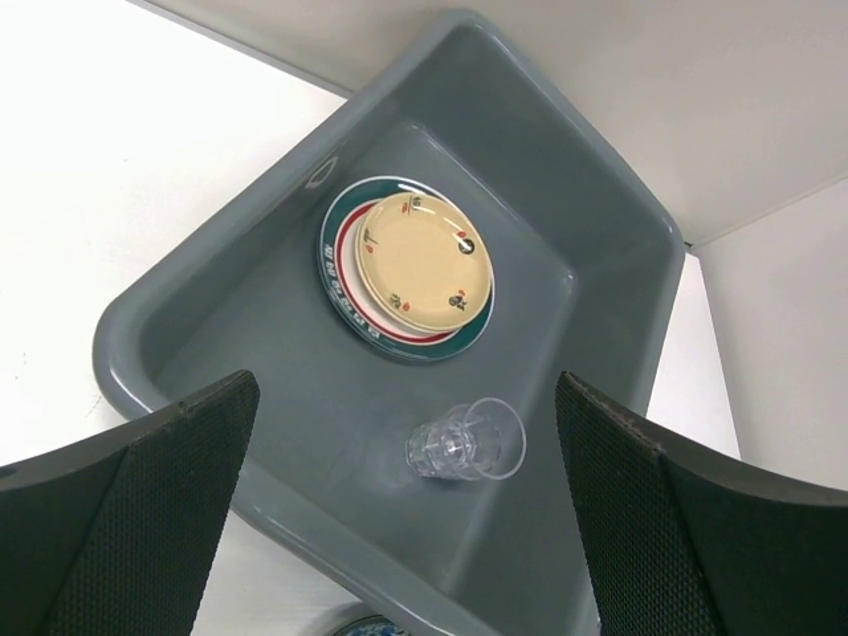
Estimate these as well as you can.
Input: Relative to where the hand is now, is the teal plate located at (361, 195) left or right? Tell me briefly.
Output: I'd say left.
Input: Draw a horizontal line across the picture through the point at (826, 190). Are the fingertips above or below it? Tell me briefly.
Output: In the picture, the fingertips are below the point at (826, 190).
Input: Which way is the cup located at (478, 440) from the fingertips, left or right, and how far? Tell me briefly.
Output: Close to 5.1 centimeters to the right.
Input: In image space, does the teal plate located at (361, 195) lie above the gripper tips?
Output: Yes.
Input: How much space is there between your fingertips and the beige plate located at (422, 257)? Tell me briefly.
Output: About 39.9 centimeters from the beige plate located at (422, 257).
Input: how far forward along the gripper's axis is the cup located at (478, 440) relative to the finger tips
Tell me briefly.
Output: 12.0 centimeters or so.
